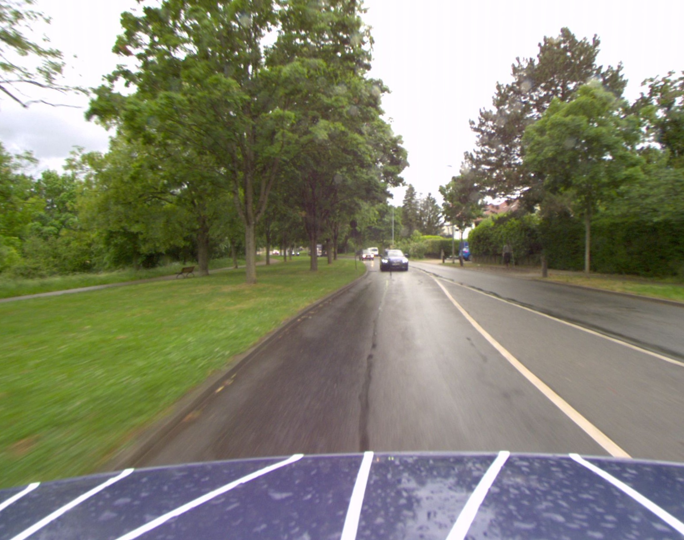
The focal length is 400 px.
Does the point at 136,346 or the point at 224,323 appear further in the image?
the point at 224,323

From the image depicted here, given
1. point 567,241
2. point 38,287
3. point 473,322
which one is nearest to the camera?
point 473,322

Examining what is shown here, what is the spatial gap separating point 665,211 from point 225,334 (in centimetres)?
1563

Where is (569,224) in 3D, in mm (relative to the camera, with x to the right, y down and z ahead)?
(11731, -2313, 19563)

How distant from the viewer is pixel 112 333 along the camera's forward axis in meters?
7.95

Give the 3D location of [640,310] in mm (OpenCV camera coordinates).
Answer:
(7191, 975, 9153)

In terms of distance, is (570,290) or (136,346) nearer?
(136,346)

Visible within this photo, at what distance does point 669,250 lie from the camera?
13058 mm

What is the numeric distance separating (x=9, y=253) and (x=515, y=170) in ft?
120

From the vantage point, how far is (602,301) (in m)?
10.8

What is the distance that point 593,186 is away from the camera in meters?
13.1

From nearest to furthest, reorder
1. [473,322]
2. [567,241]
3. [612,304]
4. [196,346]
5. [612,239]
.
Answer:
[196,346]
[473,322]
[612,304]
[612,239]
[567,241]

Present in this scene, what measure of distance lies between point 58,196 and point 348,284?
5038cm

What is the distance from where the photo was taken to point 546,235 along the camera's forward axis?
22029mm

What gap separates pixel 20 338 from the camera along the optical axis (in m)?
7.90

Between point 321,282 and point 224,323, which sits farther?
point 321,282

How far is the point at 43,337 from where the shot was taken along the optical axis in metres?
7.75

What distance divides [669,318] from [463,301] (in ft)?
16.2

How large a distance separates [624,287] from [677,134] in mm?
12343

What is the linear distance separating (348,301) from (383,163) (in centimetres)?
1174

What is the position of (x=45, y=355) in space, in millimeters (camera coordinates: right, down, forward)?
(-4420, 1278, 6469)

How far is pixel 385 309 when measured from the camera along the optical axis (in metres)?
10.6

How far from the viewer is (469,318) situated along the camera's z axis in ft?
29.6
